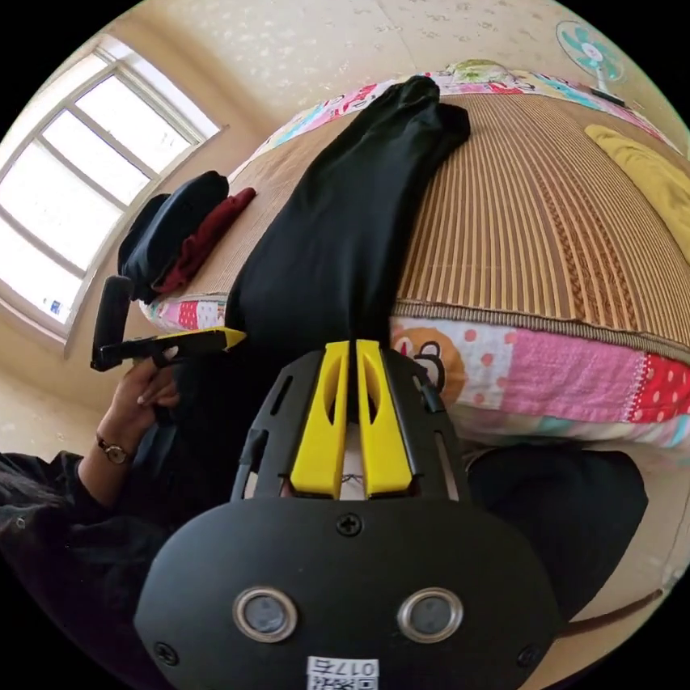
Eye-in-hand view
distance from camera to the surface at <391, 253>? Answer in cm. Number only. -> 18.1
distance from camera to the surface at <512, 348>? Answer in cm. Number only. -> 12.7
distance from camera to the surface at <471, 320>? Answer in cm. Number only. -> 14.4
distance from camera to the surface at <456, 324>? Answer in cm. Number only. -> 15.0
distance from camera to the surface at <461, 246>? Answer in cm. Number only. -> 16.8
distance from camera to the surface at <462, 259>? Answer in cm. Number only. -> 16.3
